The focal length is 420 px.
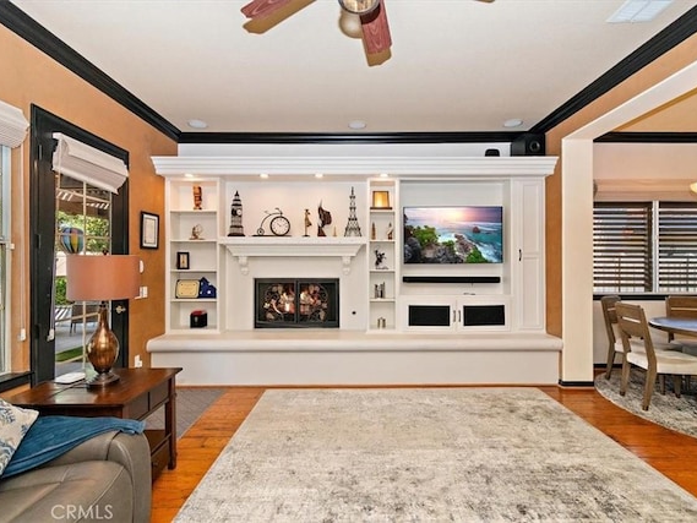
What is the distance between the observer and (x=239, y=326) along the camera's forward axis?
5054 mm

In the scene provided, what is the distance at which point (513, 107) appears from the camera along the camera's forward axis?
410 cm

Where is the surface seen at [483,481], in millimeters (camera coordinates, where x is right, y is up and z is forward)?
(801, -1308, 2475)

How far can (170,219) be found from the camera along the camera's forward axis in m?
4.79

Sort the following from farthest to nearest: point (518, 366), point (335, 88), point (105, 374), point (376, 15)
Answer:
point (518, 366) > point (335, 88) > point (105, 374) > point (376, 15)

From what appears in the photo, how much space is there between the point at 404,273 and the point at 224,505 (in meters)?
3.24

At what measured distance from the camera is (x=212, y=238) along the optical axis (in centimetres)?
499

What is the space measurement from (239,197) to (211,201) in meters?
0.33

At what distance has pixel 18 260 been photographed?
2660mm

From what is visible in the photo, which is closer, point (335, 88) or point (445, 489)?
point (445, 489)

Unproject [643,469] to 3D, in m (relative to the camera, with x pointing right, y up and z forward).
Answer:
(1.86, -1.31, 2.61)

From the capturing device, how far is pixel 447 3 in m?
2.44

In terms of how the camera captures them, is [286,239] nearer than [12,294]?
No

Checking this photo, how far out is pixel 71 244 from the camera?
10.4 ft

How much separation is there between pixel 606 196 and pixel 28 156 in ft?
18.7

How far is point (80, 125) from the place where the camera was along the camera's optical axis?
323 centimetres

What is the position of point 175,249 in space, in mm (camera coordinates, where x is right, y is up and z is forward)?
(-1992, 141, 4897)

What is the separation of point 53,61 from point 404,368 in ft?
12.9

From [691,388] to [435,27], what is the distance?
14.2ft

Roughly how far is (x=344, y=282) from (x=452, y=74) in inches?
103

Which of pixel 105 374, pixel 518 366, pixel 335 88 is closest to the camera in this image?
pixel 105 374

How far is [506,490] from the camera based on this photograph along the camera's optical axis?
2381 mm

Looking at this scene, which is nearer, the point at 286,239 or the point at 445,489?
the point at 445,489
